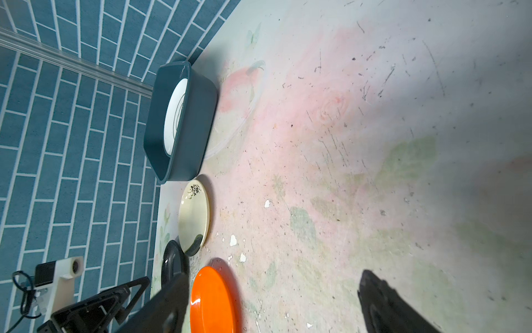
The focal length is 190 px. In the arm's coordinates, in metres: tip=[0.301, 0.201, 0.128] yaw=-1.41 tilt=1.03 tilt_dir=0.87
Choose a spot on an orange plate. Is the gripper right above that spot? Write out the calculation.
Orange plate: pixel (211, 305)
Spot straight below the gripper: (361, 255)
Gap right in the image ≈ -0.273 m
Gap up in the image ≈ -0.107 m
Image right, in the arm's axes = (cos(yaw), sin(yaw)) = (cos(-1.41), sin(-1.41)) = (0.160, -0.987)
Image up, in the arm's axes = (-sin(yaw), cos(yaw)) = (0.987, 0.160)
Move = gap right × image right + gap up × image up = -0.273 × (0.160, -0.987) + (-0.107) × (0.987, 0.160) = (-0.149, 0.252) m
Goal = tip + move = (0.301, 0.201) + (-0.149, 0.252) = (0.152, 0.453) m
Distance to move = √((-0.149)² + 0.252²) = 0.293 m
Lined up (within 0.02 m)? 0.293 ≥ 0.02, so no
